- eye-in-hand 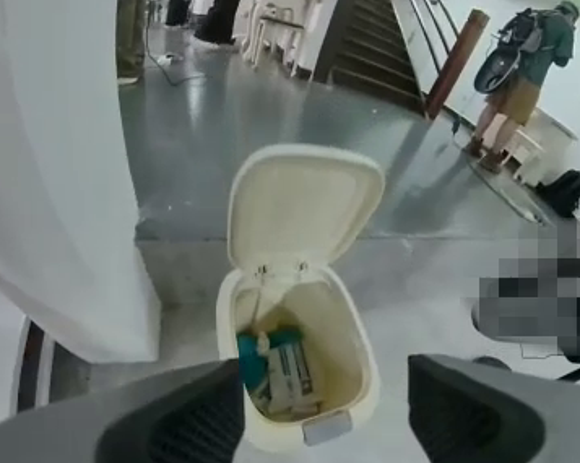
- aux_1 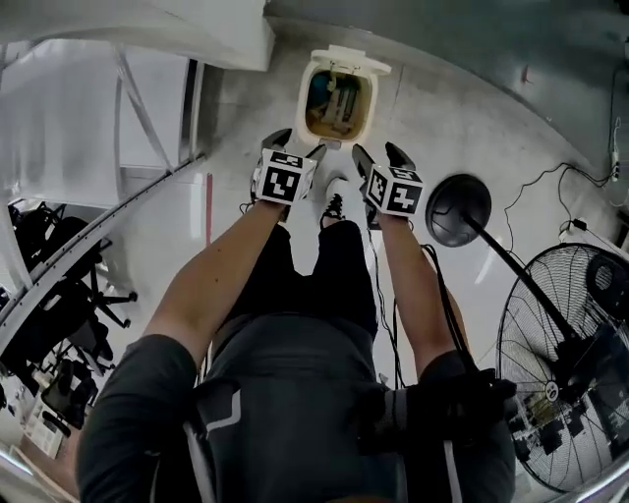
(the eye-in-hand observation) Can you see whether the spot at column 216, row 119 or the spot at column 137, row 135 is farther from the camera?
The spot at column 216, row 119
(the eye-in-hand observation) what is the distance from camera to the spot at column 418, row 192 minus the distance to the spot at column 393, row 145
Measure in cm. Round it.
Approximately -37 centimetres
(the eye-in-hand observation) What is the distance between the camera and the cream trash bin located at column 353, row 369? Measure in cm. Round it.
Approximately 36 centimetres
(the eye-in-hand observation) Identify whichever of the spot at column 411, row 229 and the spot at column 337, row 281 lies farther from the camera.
The spot at column 411, row 229
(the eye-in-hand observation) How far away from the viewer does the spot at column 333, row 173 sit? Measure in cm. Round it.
Approximately 27 centimetres
